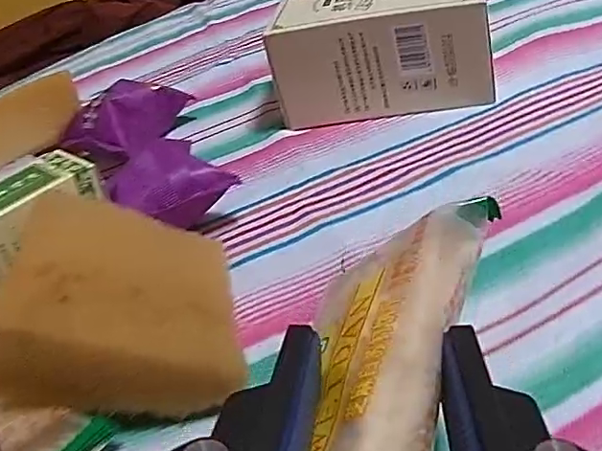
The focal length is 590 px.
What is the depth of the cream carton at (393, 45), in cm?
25.4
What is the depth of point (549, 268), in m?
0.174
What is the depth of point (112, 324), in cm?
13.4
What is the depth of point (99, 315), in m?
0.133
